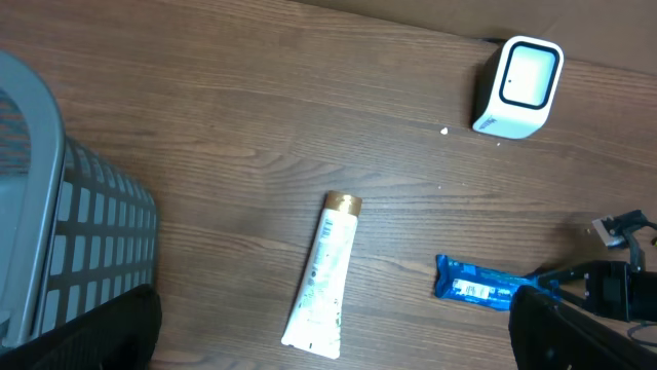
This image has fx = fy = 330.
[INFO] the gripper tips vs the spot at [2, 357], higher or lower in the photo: Higher.
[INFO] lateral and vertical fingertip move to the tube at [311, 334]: Left by 2.4 cm; down by 29.2 cm.
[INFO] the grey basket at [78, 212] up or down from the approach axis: Down.
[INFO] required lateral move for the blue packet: Right.
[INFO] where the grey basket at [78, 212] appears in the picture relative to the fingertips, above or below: Above.
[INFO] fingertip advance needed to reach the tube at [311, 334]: 23.3 cm.
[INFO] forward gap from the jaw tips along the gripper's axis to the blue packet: 27.6 cm.
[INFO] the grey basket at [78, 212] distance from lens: 24.1 cm.
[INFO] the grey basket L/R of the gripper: Left.
